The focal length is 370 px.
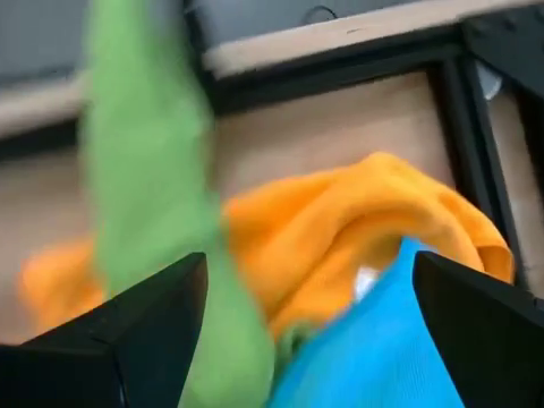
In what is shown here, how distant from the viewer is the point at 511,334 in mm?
67

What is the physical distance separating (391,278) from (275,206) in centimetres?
7.8

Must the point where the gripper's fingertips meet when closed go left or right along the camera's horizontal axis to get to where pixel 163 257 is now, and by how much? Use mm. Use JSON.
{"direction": "left", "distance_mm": 66}

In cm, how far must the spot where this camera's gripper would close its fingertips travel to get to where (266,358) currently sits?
10.5

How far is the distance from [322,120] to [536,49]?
0.479 ft

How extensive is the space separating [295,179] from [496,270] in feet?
0.455

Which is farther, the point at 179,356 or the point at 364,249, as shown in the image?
the point at 364,249

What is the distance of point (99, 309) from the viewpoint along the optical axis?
2.79 inches

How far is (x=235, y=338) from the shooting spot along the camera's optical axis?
0.612ft

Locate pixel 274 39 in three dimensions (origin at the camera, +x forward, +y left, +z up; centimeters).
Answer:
(22.7, -0.2, 10.2)

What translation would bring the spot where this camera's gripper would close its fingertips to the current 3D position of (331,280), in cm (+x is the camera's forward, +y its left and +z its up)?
(10.6, -2.2, -2.6)

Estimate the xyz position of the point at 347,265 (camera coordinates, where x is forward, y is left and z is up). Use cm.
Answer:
(21.6, -4.5, -3.7)

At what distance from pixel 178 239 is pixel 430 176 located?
6.44 inches

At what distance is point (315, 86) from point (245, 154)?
6.0 cm

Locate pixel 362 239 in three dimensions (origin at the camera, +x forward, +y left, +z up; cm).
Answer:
(21.7, -5.4, -2.1)

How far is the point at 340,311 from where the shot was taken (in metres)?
0.211

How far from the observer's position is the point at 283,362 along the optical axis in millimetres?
204

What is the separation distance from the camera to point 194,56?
0.654 ft

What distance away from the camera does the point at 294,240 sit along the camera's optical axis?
21.2 cm

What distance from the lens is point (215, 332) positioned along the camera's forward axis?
0.184 m

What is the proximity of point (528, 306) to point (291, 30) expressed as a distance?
208 mm

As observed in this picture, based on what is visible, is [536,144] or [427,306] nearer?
[427,306]

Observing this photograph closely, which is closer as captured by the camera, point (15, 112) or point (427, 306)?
point (427, 306)

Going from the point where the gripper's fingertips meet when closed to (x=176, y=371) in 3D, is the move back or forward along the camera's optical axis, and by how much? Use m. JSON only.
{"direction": "back", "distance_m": 0.026}

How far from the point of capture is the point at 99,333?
61mm
